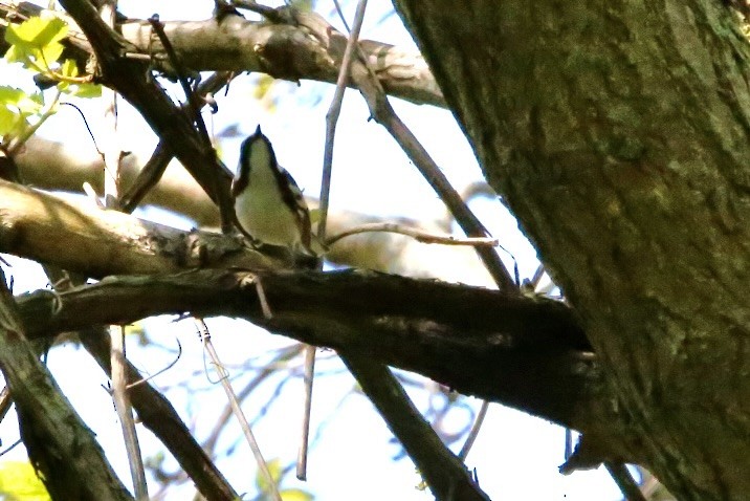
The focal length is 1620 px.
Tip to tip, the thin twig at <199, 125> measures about 15.8 cm.
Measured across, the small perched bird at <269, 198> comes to 5.8 cm.
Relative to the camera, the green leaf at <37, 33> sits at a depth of 113.7 cm.
